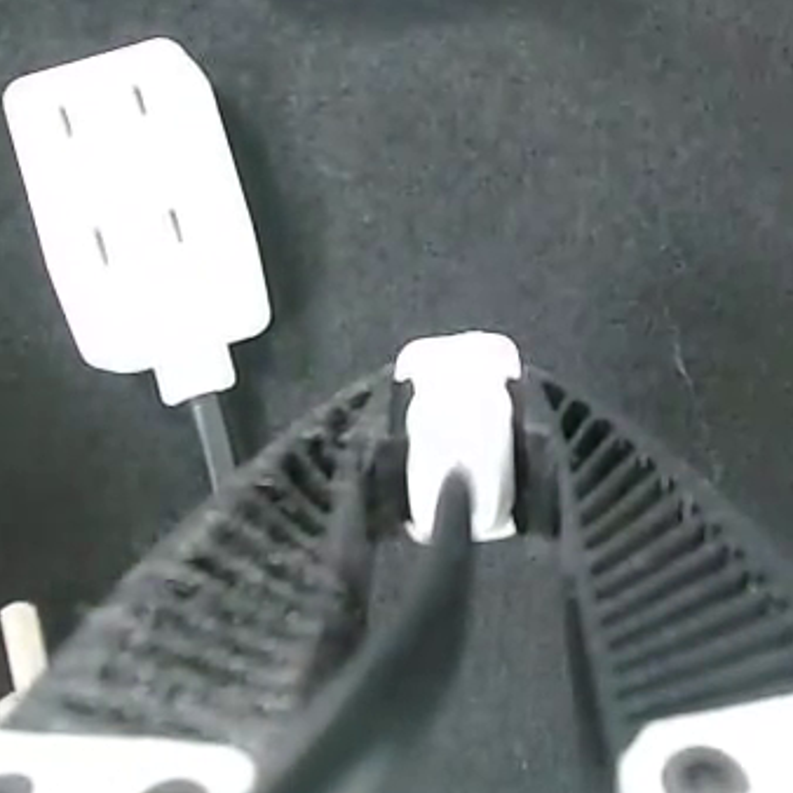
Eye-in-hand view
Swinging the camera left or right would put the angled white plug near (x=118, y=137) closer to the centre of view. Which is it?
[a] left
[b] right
[a]

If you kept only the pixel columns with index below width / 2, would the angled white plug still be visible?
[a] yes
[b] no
[a]

